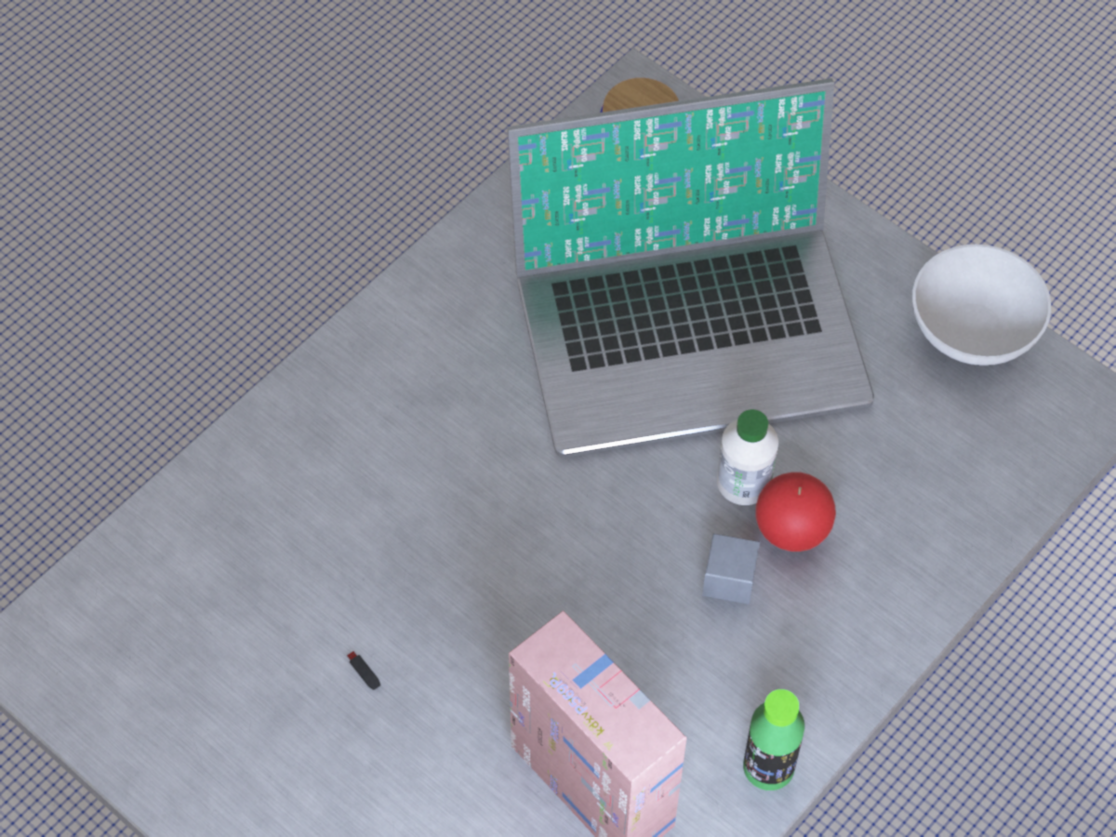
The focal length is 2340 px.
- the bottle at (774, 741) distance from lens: 7 ft
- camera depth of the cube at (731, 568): 7 ft
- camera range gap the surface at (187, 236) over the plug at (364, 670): 5 ft
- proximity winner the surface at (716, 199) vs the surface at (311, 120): the surface at (716, 199)
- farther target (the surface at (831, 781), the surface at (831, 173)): the surface at (831, 173)
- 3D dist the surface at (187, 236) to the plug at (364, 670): 5 ft
